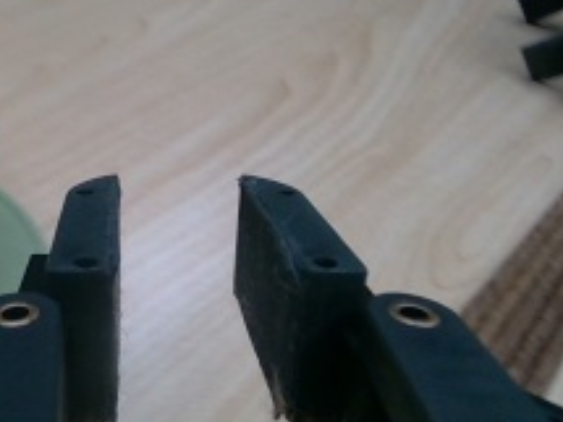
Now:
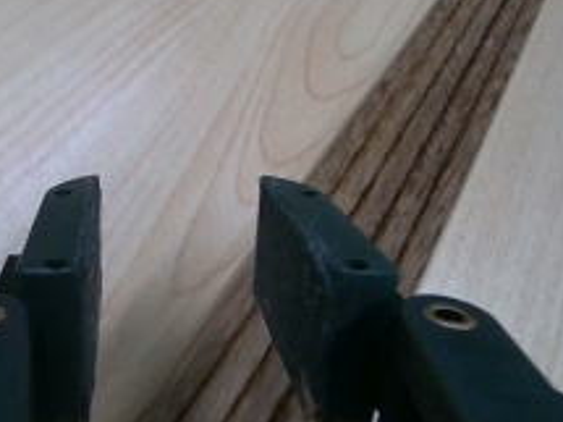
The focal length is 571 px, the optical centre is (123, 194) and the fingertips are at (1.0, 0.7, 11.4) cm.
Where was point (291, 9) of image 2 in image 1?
[419, 220]
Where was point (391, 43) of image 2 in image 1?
[497, 253]
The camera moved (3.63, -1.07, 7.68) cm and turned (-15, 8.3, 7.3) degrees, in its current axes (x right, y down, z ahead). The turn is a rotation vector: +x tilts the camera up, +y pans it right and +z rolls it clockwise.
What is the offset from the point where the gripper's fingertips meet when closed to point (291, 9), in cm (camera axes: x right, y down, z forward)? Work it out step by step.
Match in image 1: (419, 220)
Lens distortion: small
Corrected for the turn = (419, 220) rotated by (15, -8.3, -7.3) degrees = (319, 40)
Disparity in y = 40 - 9 = 31 px
Pixels from centre = 40 - 194 = -154 px
Depth = (focal length * move down - pixels from centre * move ahead) / disparity = (571 * (-1.07) - (-154) * 7.68) / 31 = (-610.97 - (-1182.72)) / 31 = 571.75 / 31 = 18.4 cm
Right of the camera = (x - centre x) * depth / focal length = (291 - 123) * 18.4 / 571 = 5.4 cm
Down from the camera = (y - centre y) * depth / focal length = (9 - 194) * 18.4 / 571 = -6.0 cm
Offset = (right, down, depth) - fingertips = (5.4, -6.0, 18.4) - (1.0, 0.7, 11.4) = (4.4, -6.7, 7.0) cm
Would the fingertips close on that exact spot? no
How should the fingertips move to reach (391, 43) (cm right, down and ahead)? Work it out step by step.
Match in image 1: (497, 253)
Lens distortion: small, but there's too little parallax to triangulate reliably
Depth by eye: about 18.3 cm
Right of the camera = (x - centre x) * depth / focal length = (391 - 123) * 18.3 / 571 = 8.6 cm
Down from the camera = (y - centre y) * depth / focal length = (43 - 194) * 18.3 / 571 = -4.8 cm
Offset = (right, down, depth) - fingertips = (8.6, -4.8, 18.3) - (1.0, 0.7, 11.4) = (7.6, -5.5, 6.9) cm
Would the fingertips close on that exact spot? no
